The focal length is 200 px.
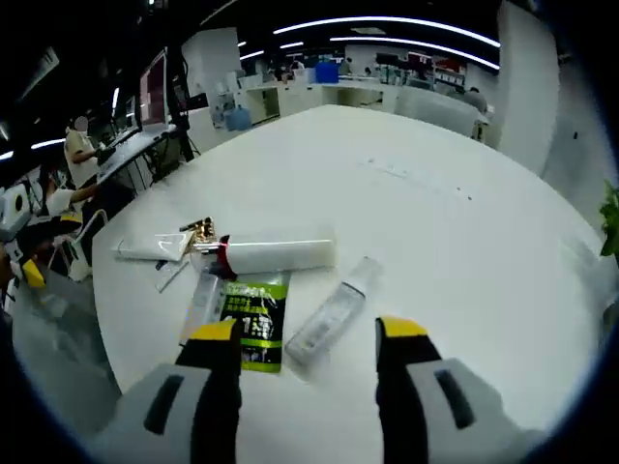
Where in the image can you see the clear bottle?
(334, 309)

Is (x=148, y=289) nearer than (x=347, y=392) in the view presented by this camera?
No

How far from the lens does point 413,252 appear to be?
0.232 metres

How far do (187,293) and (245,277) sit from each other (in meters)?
0.082

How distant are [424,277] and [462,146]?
0.610 m

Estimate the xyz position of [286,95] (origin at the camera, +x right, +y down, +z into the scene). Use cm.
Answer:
(-29.6, -193.1, 240.6)

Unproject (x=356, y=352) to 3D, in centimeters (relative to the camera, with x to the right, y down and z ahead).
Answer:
(4.5, 11.1, 15.8)

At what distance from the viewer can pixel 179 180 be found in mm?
439

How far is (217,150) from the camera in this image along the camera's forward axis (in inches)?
21.83

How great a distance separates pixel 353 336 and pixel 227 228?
22.9 centimetres

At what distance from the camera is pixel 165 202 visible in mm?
370

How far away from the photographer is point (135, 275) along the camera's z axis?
233 millimetres

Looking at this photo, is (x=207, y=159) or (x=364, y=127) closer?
(x=207, y=159)

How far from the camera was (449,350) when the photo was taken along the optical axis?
14.0cm

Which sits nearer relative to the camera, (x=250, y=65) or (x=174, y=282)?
(x=174, y=282)

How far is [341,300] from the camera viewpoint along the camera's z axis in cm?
17.0

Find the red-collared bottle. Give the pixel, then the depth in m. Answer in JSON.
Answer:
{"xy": [271, 253], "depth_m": 0.207}

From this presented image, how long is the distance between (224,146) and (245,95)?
125.06 inches

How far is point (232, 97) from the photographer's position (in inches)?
121.28
